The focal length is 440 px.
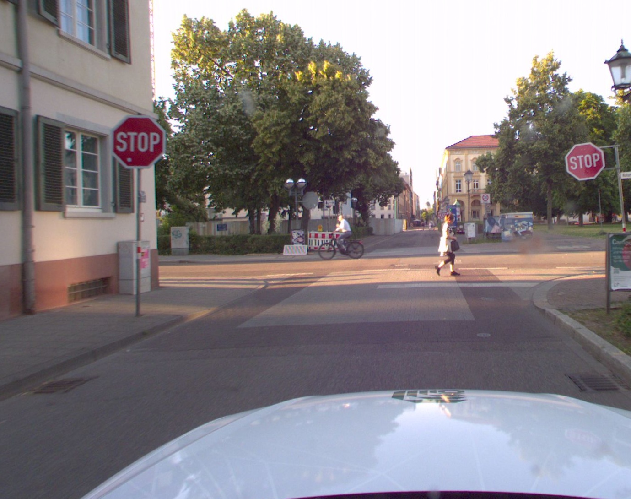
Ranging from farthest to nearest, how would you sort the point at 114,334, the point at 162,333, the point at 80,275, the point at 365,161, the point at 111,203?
the point at 365,161, the point at 111,203, the point at 80,275, the point at 162,333, the point at 114,334

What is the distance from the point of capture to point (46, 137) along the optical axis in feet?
29.8

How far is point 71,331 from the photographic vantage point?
7.41 meters

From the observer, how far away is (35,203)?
897 cm

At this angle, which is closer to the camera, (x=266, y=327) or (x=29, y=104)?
(x=266, y=327)

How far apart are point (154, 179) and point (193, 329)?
5.64 m

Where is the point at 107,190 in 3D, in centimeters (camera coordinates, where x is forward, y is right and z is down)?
(1068, -417, -127)

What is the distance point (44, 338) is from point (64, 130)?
168 inches

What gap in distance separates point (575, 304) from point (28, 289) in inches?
360

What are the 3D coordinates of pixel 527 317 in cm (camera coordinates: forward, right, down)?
(642, 331, 107)

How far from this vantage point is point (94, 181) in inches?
424

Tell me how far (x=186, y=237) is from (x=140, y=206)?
12980 millimetres

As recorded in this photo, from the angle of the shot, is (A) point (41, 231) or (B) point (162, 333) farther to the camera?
(A) point (41, 231)

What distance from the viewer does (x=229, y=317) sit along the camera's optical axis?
832 centimetres

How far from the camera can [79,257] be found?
994cm

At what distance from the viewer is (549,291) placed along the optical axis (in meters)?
8.46

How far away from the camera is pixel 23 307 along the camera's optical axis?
8824 millimetres

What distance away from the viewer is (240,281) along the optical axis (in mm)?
13520

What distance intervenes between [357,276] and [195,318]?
16.7ft

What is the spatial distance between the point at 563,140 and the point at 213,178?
1064 inches

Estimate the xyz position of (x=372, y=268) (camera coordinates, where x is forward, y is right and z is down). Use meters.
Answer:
(14.39, 1.97, 0.59)

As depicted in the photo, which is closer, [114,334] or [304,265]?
[114,334]

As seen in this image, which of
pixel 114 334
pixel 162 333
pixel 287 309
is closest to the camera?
pixel 114 334
